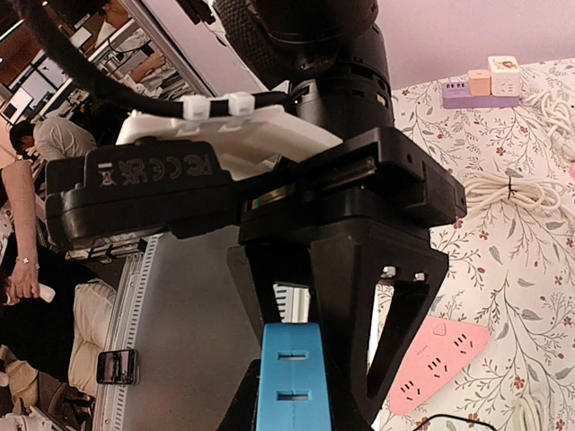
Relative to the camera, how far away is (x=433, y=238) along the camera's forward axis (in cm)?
41.9

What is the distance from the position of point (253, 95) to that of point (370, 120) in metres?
0.060

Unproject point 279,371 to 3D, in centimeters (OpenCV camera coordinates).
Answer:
(-0.2, 4.0, 7.0)

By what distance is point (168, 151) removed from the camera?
0.075m

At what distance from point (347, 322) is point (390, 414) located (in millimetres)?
341

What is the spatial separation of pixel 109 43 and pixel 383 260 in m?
0.824

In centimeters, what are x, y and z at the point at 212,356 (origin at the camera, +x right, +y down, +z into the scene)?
(-13.1, 24.5, 47.5)

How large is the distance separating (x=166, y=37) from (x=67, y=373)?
953 millimetres

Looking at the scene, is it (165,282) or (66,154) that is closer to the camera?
(165,282)

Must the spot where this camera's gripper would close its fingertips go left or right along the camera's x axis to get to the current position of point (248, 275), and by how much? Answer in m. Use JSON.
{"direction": "left", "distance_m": 0.018}

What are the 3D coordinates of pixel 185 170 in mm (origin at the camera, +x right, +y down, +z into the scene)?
(-27, -11, 77)

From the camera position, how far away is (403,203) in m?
0.094

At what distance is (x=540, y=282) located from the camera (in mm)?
310

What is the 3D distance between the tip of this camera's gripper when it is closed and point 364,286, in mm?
38

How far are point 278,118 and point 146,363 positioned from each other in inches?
24.29

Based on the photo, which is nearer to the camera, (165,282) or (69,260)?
(165,282)

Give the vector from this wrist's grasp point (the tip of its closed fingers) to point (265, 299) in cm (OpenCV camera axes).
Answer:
(-1.1, -1.6, 3.3)

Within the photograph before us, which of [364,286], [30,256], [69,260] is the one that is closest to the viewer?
[364,286]

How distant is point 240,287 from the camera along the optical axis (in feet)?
0.442

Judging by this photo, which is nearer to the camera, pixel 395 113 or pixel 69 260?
pixel 395 113

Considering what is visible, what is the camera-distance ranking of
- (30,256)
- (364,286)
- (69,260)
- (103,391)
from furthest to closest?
(69,260) > (30,256) > (103,391) > (364,286)

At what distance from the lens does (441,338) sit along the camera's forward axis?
1.031 feet

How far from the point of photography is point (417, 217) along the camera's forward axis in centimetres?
10.0

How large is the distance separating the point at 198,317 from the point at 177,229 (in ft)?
1.662

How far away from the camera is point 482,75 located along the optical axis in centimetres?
43.5

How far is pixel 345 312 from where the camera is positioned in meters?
0.088

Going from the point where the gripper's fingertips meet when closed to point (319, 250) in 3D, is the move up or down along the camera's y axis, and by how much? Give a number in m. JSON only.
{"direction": "up", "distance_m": 0.041}
